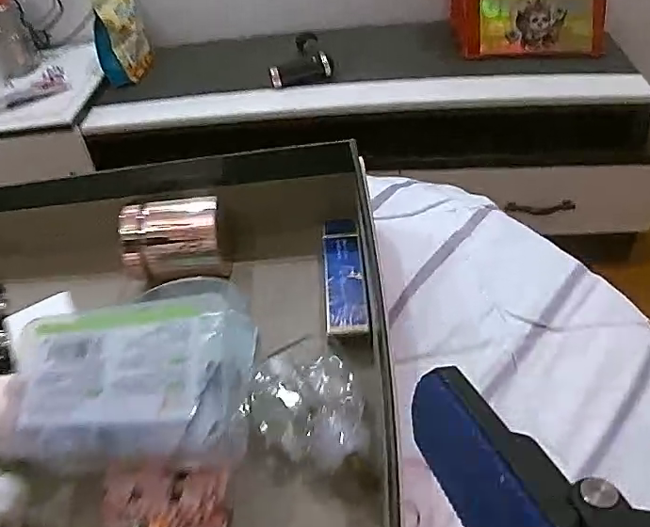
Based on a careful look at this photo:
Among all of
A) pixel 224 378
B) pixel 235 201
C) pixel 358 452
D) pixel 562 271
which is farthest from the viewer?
pixel 235 201

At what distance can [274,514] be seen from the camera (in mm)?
217

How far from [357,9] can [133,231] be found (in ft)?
3.769

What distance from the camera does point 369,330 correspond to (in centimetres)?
26.2

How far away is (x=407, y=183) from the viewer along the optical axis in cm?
36.5

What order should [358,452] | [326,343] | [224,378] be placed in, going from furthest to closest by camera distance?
[326,343] → [358,452] → [224,378]

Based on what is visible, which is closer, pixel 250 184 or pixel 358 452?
pixel 358 452

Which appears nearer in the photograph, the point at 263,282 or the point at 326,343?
the point at 326,343

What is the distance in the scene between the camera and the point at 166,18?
4.232 ft

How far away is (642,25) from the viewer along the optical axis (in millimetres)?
1233

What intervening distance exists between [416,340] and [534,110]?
0.871 m

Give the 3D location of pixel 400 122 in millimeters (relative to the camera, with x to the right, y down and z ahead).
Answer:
(149, -257, 1065)

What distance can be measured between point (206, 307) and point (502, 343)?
14.3cm

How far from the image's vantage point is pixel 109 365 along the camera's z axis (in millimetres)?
200

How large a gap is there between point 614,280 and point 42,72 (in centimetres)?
140.4

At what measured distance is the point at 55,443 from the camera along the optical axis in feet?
0.647

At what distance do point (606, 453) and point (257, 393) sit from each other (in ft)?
0.522

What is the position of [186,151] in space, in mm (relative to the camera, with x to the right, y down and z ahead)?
(-277, -227, 1130)

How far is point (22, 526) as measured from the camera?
21.1 centimetres

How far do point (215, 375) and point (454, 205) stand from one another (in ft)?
0.659

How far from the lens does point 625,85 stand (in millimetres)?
1000

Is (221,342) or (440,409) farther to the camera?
(221,342)

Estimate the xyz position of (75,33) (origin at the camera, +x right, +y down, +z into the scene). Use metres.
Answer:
(-0.616, -0.591, 1.298)
